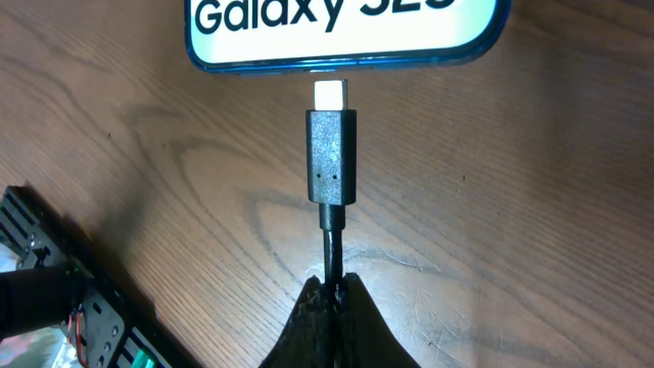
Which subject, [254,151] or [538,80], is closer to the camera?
[538,80]

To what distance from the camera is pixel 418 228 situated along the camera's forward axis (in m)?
0.251

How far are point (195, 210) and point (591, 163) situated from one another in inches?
13.12

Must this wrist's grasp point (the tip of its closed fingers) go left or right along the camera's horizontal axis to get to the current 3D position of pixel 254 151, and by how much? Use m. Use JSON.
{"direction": "left", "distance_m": 0.066}

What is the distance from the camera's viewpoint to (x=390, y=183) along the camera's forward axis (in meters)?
0.263

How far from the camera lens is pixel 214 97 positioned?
343mm

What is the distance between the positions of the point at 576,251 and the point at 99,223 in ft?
1.555

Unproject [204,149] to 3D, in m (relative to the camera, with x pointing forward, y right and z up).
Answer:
(0.343, -0.123, 0.034)

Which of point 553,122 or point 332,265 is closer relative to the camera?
point 332,265

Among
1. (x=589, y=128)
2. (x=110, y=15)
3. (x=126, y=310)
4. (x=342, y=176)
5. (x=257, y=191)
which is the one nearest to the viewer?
(x=342, y=176)

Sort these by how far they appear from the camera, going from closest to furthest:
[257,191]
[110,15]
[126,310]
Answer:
1. [257,191]
2. [126,310]
3. [110,15]

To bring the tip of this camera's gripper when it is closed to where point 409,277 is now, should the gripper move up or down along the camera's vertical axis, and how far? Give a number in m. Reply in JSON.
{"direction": "down", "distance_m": 0.037}

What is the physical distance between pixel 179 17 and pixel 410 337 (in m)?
0.400

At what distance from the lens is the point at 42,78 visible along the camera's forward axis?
1.560 ft

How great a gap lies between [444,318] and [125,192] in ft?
1.189

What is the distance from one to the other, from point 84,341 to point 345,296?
1.285 feet

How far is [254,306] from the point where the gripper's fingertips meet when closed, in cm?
23.0

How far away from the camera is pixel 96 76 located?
426 mm

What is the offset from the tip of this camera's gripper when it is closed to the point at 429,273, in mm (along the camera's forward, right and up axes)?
(150, 79, -32)

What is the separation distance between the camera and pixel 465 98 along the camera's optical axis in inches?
9.69

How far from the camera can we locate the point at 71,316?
1.145ft

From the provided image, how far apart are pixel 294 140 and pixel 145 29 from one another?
25.6cm

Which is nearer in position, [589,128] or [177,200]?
[589,128]

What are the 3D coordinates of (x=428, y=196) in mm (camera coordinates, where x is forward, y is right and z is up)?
(250, 79, -11)

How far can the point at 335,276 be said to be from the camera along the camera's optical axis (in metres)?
0.088

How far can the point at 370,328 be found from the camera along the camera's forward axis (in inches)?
2.57

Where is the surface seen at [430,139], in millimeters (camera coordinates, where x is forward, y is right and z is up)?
(253, 82, 33)
